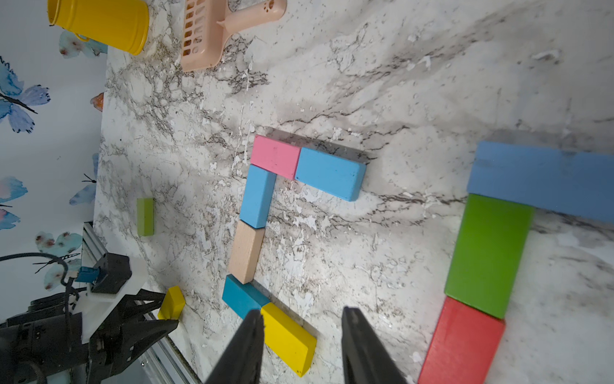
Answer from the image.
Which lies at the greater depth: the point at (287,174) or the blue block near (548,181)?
point at (287,174)
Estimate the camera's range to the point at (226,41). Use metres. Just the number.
0.292
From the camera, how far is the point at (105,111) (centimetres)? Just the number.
54.1
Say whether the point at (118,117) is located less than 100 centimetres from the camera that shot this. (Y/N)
Y
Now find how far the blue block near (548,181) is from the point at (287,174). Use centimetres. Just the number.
17.0
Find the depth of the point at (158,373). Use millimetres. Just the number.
393
